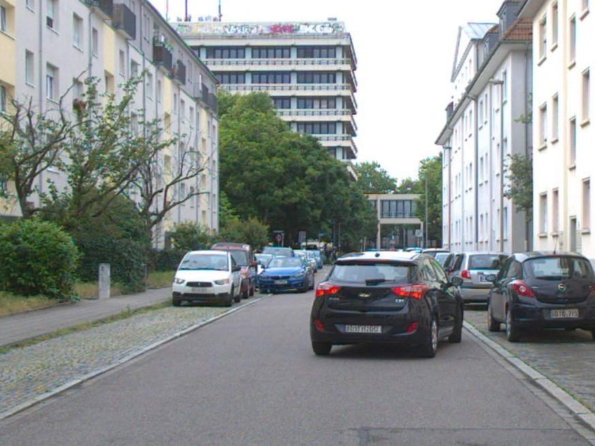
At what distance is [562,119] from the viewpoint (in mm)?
35994

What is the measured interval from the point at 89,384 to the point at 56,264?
15104 mm

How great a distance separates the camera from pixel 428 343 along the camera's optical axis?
1506cm

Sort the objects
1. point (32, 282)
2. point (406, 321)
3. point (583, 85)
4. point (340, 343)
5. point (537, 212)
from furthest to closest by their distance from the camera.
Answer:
1. point (537, 212)
2. point (583, 85)
3. point (32, 282)
4. point (340, 343)
5. point (406, 321)

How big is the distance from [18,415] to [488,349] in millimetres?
7808

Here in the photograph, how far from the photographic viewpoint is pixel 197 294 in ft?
102

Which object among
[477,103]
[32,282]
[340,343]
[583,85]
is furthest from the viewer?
[477,103]

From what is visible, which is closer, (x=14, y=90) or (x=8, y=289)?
(x=8, y=289)

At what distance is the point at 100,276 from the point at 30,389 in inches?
749

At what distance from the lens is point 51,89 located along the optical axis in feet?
154

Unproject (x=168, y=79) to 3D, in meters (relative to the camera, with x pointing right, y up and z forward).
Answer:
(-8.29, 8.88, 72.31)

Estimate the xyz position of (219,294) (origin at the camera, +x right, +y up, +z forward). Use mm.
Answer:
(-2154, -1912, 30867)

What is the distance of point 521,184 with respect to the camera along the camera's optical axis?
152ft

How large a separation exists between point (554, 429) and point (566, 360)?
5774 millimetres

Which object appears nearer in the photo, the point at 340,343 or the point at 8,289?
the point at 340,343

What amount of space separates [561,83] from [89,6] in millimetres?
24804

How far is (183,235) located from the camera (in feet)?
207

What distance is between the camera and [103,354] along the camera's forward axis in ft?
56.2

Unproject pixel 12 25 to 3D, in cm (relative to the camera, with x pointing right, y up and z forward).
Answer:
(-1035, 687, 4128)

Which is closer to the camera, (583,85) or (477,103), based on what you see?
(583,85)

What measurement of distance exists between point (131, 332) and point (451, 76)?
60.5m

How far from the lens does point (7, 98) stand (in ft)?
135

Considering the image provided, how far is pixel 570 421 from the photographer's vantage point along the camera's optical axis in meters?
9.53
